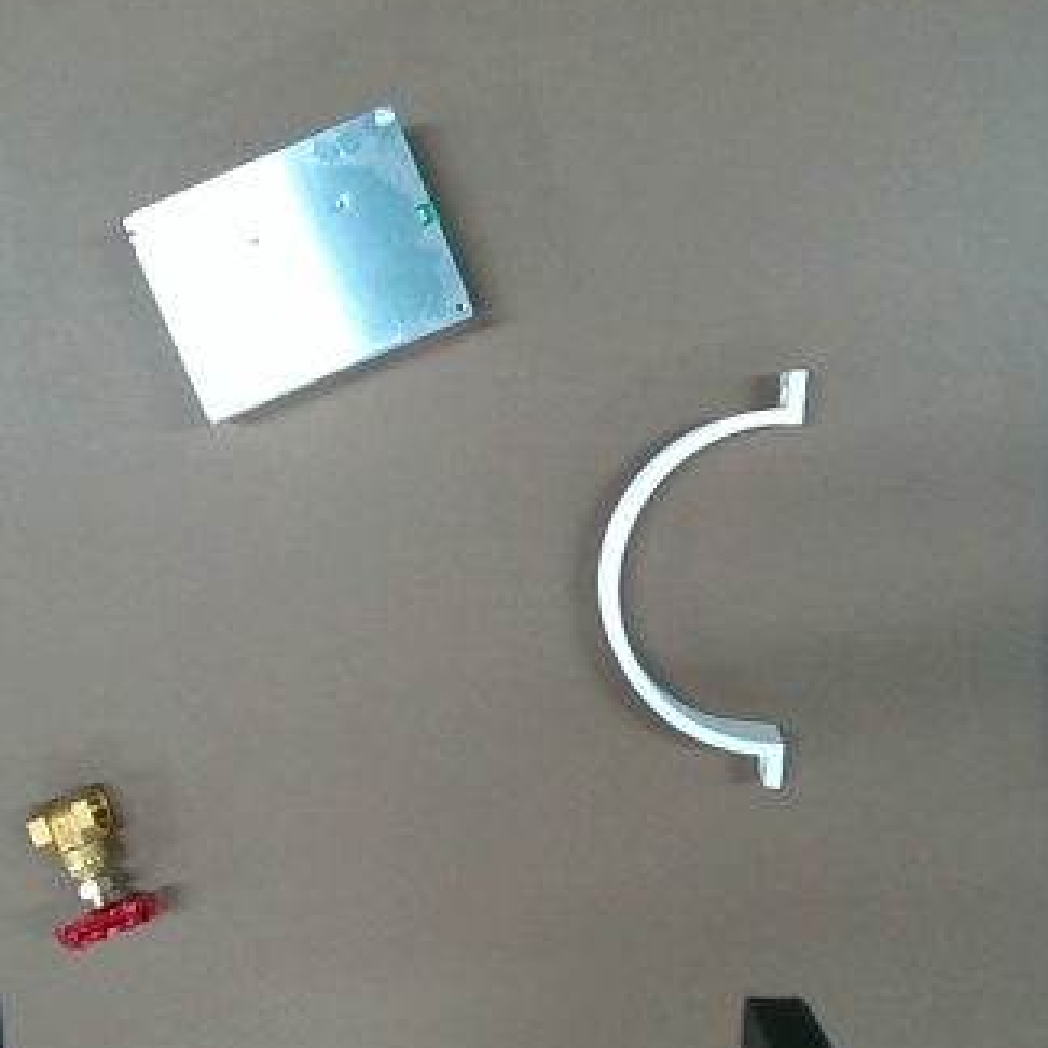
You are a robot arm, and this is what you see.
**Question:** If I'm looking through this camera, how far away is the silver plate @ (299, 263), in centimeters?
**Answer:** Around 55.8 cm.

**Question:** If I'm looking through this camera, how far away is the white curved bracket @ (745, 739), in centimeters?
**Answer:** Around 60.6 cm.

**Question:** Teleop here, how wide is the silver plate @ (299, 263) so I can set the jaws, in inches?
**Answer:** It measures about 5.1 in.

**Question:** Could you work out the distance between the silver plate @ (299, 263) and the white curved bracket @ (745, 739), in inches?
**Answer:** Close to 12.0 in.

